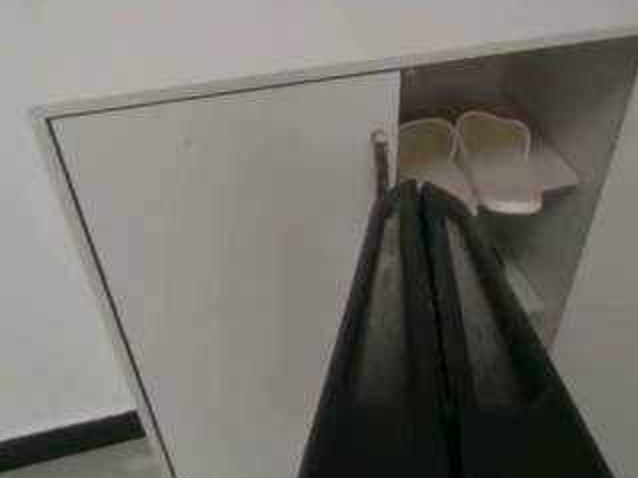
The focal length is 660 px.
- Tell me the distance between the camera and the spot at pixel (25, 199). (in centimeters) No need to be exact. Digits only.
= 80
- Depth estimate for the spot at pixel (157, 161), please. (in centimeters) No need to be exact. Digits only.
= 47
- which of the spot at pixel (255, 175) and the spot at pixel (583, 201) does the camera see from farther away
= spot at pixel (583, 201)
